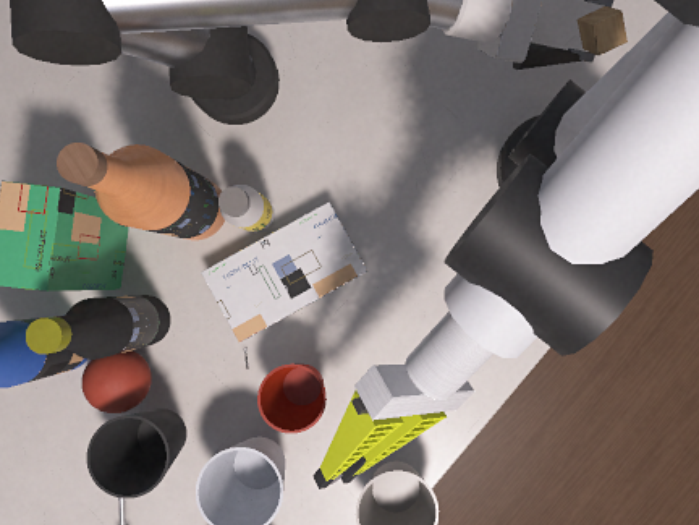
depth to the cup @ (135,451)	78cm
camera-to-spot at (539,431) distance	160cm
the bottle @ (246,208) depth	68cm
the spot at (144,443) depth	79cm
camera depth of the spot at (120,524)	78cm
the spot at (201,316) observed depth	80cm
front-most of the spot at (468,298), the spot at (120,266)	the spot at (468,298)
